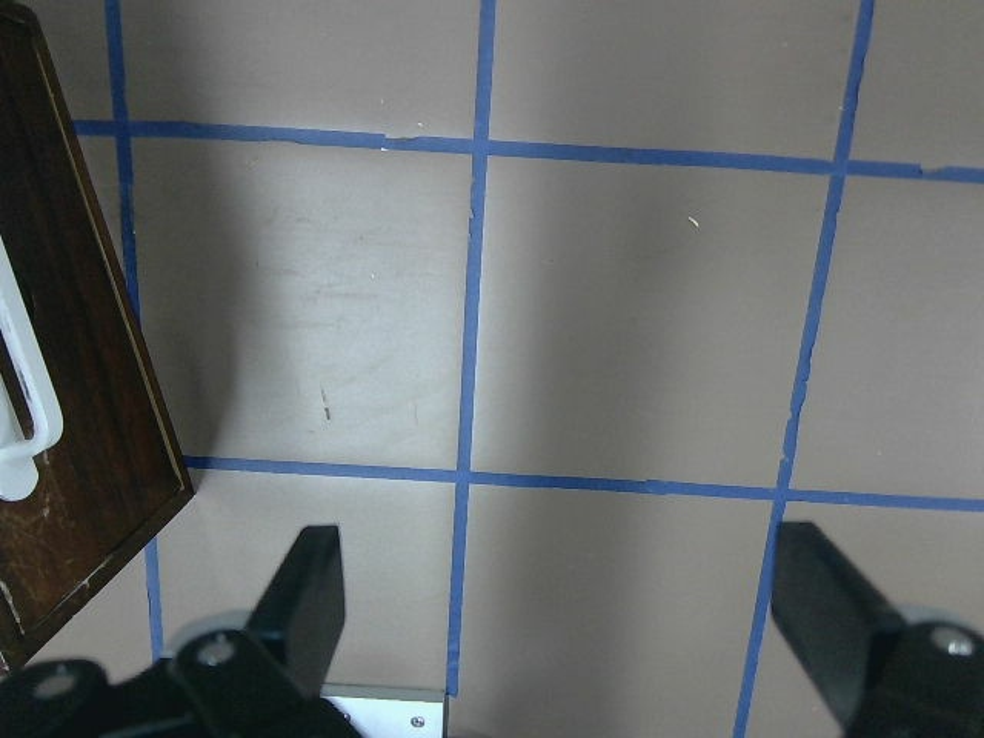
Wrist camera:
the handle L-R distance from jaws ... Left by 25.9 cm.
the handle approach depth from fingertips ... 18.8 cm.
